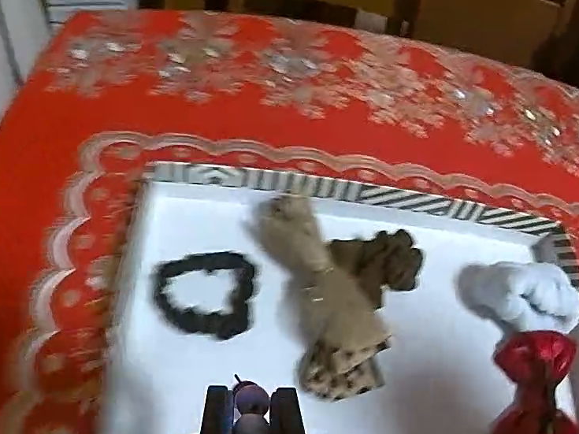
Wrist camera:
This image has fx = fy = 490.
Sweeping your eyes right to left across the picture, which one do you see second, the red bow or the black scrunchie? the black scrunchie
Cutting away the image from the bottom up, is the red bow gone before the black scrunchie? yes
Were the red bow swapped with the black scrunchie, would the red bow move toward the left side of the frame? yes
